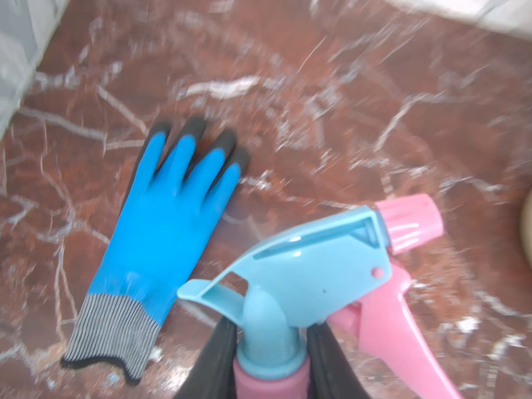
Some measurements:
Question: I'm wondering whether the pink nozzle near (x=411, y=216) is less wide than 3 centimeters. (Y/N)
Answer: Y

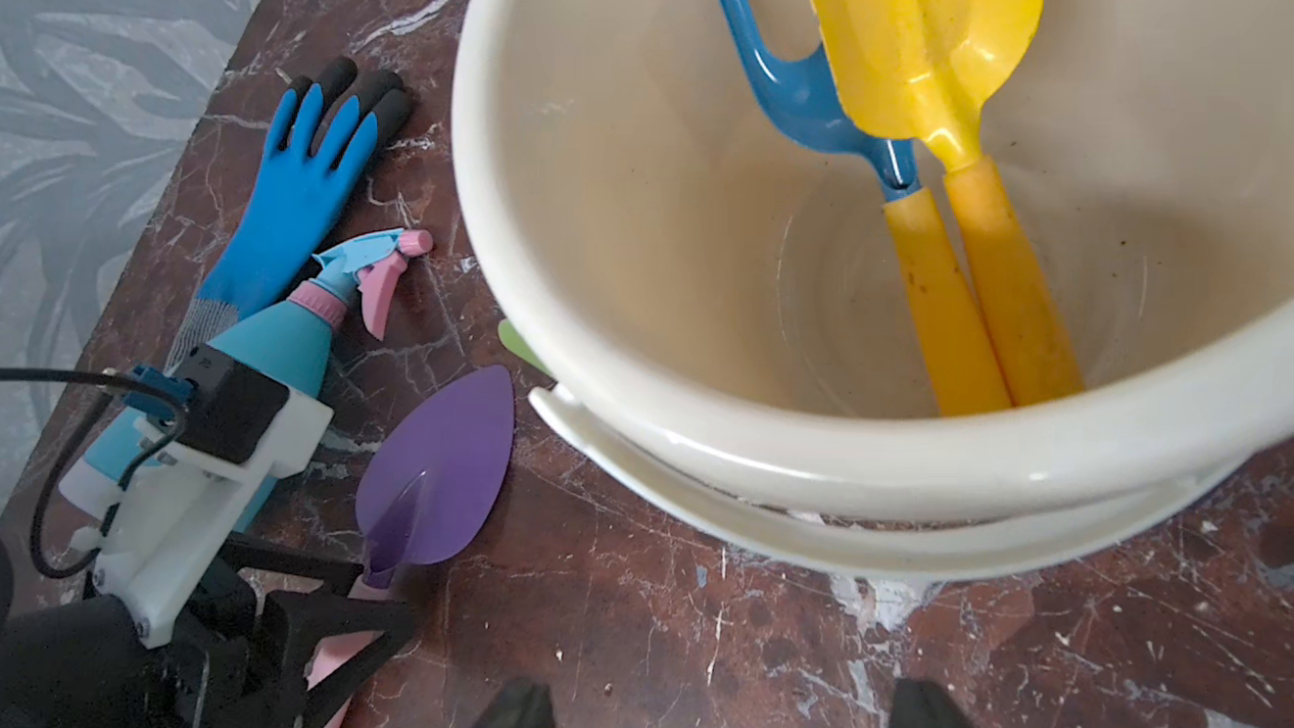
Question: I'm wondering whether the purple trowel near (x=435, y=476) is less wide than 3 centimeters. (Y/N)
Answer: N

